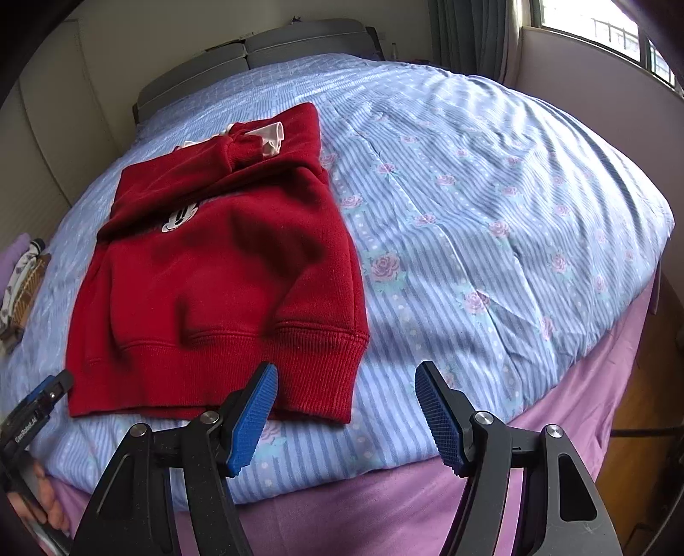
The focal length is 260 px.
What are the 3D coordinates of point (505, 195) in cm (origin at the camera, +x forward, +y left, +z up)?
(20.9, -15.5, 9.6)

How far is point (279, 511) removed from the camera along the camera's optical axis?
9.5 centimetres

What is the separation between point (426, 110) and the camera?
33.4 cm

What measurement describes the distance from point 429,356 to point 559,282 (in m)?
0.14

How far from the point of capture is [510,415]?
0.12 m

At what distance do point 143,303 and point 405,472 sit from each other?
0.23 metres

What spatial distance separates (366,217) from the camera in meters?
0.21

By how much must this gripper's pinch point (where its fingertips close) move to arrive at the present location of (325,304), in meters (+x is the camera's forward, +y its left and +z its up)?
(0.019, 0.013, 0.031)

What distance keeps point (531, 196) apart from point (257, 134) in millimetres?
314

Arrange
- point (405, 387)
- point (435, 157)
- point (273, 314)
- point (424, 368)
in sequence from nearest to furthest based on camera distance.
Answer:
point (424, 368) → point (405, 387) → point (273, 314) → point (435, 157)

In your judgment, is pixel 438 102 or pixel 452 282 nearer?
pixel 452 282

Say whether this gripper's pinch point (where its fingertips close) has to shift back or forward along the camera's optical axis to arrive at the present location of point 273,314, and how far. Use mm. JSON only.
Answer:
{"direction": "forward", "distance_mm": 32}

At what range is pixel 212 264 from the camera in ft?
0.65

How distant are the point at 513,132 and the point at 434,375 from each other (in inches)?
15.43

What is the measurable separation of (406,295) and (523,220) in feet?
0.45

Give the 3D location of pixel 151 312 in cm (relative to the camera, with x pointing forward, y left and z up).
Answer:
(17.1, 15.8, -1.5)

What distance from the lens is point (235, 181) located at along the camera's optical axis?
0.804 feet

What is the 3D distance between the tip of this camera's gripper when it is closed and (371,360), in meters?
0.03

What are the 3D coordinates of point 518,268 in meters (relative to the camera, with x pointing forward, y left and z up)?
(0.171, -0.133, 0.019)

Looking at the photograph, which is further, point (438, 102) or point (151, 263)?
point (438, 102)

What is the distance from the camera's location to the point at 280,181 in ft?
0.80

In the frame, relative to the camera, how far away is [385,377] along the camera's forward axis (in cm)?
14.5

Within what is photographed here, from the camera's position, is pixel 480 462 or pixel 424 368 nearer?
pixel 480 462

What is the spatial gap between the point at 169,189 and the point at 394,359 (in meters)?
0.29

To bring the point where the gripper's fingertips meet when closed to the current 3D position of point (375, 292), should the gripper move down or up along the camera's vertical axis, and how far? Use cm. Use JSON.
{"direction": "up", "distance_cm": 3.7}

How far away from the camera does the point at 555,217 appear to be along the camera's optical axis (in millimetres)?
188

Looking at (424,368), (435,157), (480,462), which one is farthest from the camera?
(435,157)
